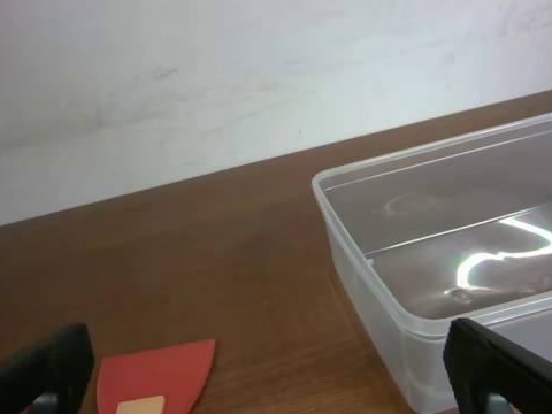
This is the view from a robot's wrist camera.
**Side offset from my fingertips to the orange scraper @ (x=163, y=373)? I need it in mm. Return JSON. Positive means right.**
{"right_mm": -84}

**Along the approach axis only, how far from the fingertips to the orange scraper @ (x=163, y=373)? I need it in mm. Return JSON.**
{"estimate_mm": 133}

